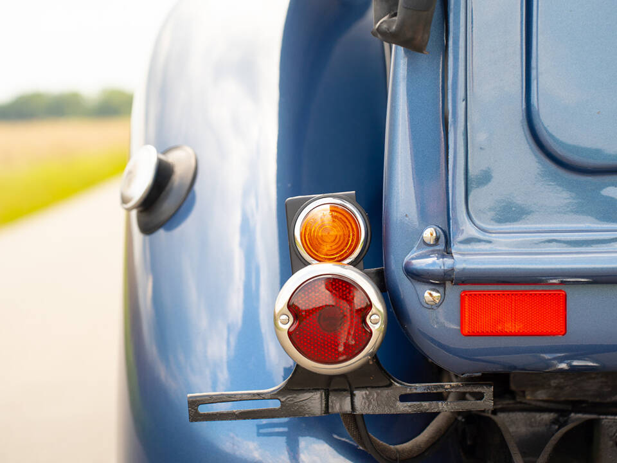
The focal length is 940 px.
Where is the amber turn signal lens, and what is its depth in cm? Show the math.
Location: (331, 233)
Edges: (298, 236), (363, 230)
Apparent span = √((363 - 298)² + (236 - 230)²) = 65 px
Actual span ≈ 6.0 cm
Distance = focal length × actual span / apparent span = 940 × 6.0 / 65 = 86.8 cm
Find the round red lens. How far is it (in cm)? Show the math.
Location: (329, 319)
Edges: (324, 276), (333, 363)
Apparent span = √((333 - 324)² + (363 - 276)²) = 87 px
Actual span ≈ 7.8 cm
Distance = focal length × actual span / apparent span = 940 × 7.8 / 87 = 84.3 cm
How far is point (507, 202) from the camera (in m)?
0.849
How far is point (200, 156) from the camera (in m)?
1.055
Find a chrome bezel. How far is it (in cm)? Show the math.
Location: (333, 272)
Edges: (283, 287), (380, 343)
Apparent span = √((380 - 283)² + (343 - 287)²) = 112 px
Actual span ≈ 10.0 cm
Distance = focal length × actual span / apparent span = 940 × 10.0 / 112 = 83.9 cm
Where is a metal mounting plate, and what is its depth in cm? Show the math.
Location: (341, 397)
Edges: (189, 402), (490, 391)
Apparent span = √((490 - 189)² + (402 - 391)²) = 301 px
Actual span ≈ 27.7 cm
Distance = focal length × actual span / apparent span = 940 × 27.7 / 301 = 86.5 cm
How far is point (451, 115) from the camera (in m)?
0.858
